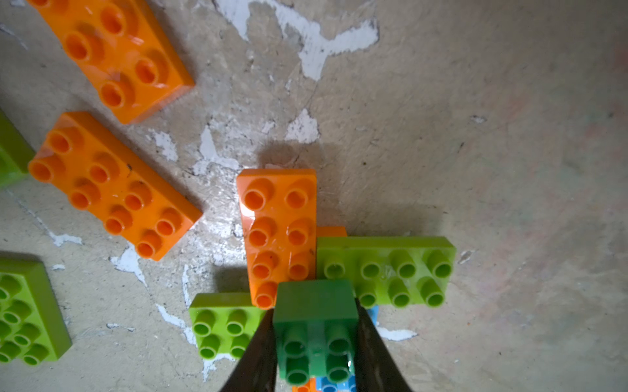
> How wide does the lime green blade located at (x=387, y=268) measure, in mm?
About 33 mm
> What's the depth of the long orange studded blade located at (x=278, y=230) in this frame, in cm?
About 9.5 cm
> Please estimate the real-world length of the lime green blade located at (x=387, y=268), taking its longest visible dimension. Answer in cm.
About 6.1 cm
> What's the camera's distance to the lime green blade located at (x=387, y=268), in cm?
About 10.3 cm
